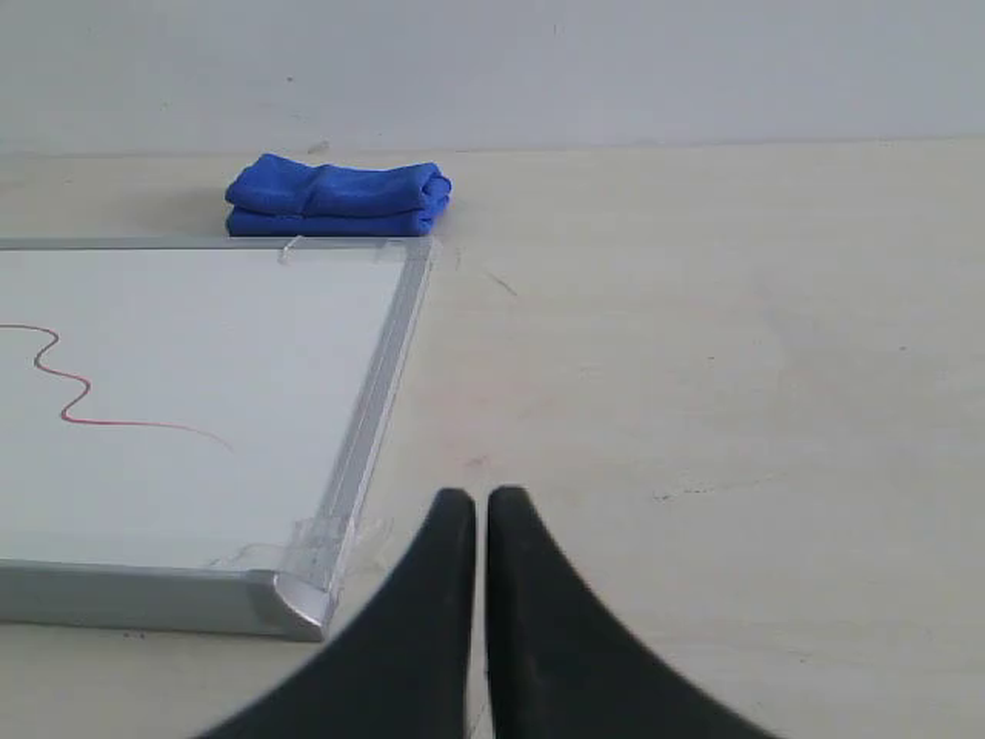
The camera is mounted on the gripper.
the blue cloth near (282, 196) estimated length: 6.2 inches
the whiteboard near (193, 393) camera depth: 16.6 inches
